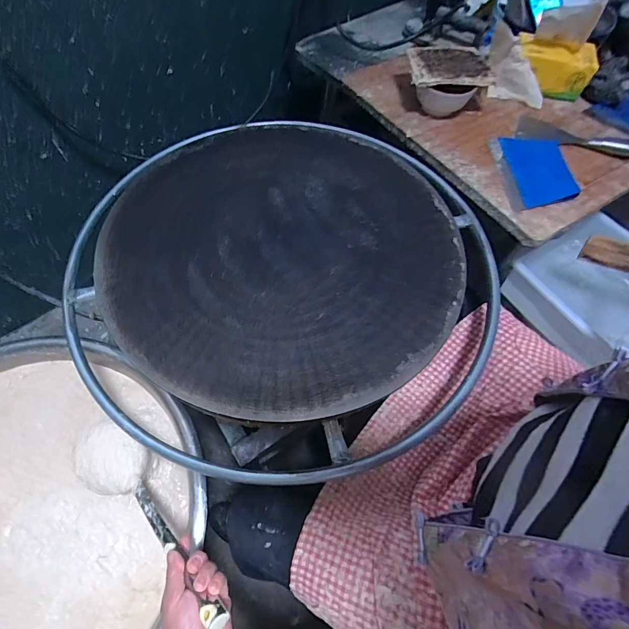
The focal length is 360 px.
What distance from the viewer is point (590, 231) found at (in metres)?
0.895

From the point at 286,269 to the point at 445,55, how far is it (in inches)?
21.52

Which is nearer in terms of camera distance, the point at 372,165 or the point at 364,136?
the point at 372,165

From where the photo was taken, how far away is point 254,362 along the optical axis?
481 millimetres

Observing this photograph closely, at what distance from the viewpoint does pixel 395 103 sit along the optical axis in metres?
0.797

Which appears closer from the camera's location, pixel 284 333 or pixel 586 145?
pixel 284 333

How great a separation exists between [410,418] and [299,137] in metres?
0.557

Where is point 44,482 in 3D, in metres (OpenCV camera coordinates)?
(-0.447, 0.278, 0.541)

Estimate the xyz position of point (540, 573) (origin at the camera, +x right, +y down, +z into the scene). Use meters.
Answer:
(0.125, 0.146, 0.216)

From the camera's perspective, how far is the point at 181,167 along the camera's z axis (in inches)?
25.28

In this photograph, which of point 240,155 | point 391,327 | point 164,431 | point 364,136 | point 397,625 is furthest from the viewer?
point 364,136

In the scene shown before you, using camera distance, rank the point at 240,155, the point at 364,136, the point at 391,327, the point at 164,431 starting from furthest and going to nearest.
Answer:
the point at 364,136 → the point at 240,155 → the point at 164,431 → the point at 391,327

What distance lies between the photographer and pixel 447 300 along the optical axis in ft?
1.846

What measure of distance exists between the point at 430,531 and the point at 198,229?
51.3cm

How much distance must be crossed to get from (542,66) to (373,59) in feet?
1.091

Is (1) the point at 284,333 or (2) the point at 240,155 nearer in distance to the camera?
(1) the point at 284,333

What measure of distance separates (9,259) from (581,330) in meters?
1.304

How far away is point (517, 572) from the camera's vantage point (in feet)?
0.740

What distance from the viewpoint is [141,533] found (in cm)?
52.9

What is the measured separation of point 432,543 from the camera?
1.003 ft

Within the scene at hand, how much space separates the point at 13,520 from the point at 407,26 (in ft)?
4.254

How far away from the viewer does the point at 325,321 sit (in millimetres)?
524

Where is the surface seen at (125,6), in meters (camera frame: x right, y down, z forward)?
(-0.392, -0.628, 0.730)
